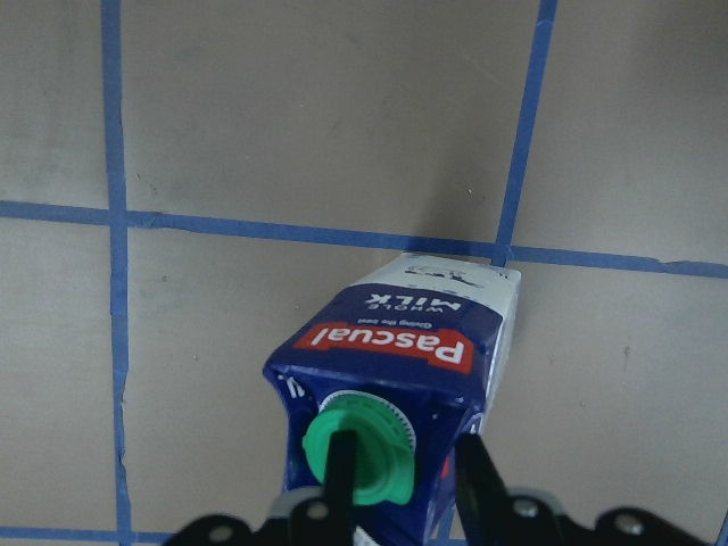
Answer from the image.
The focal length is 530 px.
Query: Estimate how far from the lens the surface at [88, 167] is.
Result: roughly 30 cm
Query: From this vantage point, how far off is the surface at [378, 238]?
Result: roughly 33 cm
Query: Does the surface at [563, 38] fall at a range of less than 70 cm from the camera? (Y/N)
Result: Y
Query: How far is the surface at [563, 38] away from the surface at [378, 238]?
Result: roughly 16 cm
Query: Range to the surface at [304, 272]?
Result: roughly 33 cm
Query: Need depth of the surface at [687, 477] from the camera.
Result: roughly 41 cm
